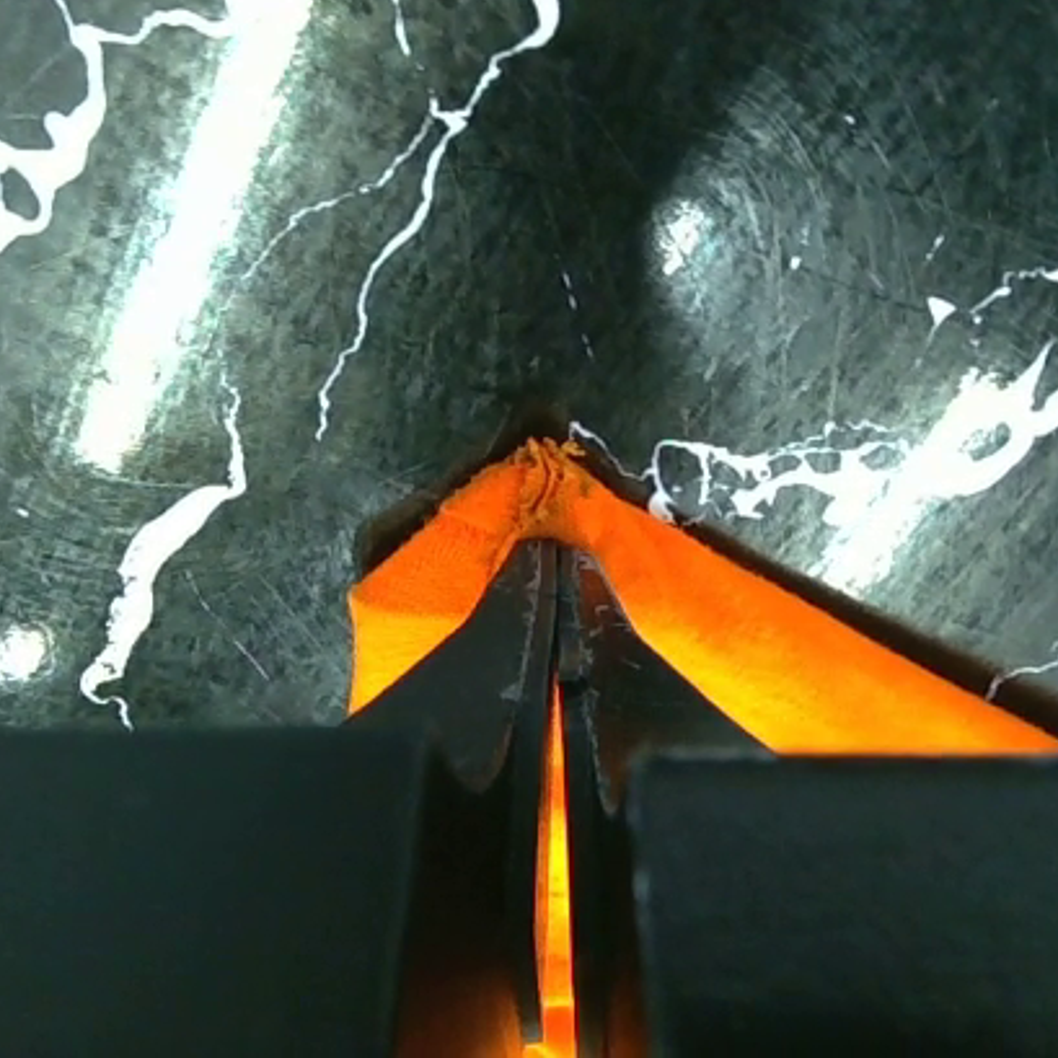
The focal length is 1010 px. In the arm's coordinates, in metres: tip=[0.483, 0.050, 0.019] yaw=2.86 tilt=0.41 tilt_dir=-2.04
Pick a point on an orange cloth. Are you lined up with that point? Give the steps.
Orange cloth: at (808, 684)
Spot straight below the gripper: (557, 554)
Offset right in the picture ≈ 0.039 m
Offset up in the picture ≈ -0.021 m
Picture right, in the arm's axes = (cos(yaw), sin(yaw)) = (cos(2.86), sin(2.86)) = (-0.961, 0.278)
Picture up, in the arm's axes = (-sin(yaw), cos(yaw)) = (-0.278, -0.961)
Move = offset right * picture right + offset up * picture up = 0.039 * (-0.961, 0.278) + (-0.021) * (-0.278, -0.961) = (-0.032, 0.031) m
New position = tip + move = (0.483, 0.050) + (-0.032, 0.031) = (0.451, 0.081) m
Length of the move = sqrt((-0.032)^2 + 0.031^2) = 0.045 m
Lined up (within 0.02 m)? 0.045 >= 0.02, so no
